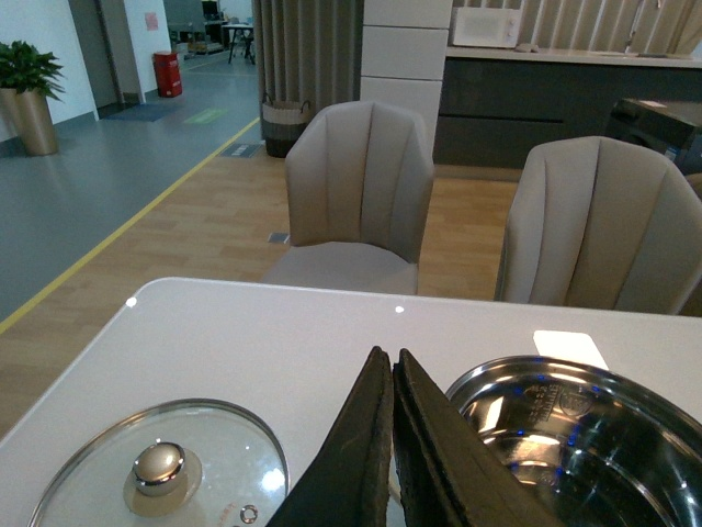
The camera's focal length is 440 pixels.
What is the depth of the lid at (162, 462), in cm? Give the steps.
Physical span: about 22.5 cm
Endpoints: (67, 462), (285, 462)
Span in the image = 285 - 67 = 218 px
Distance = focal length * physical span / span in the image = 440 * 22.5 / 218 = 45.4 cm
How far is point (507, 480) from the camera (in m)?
0.063
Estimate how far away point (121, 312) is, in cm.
71.2
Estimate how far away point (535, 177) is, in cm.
108.0
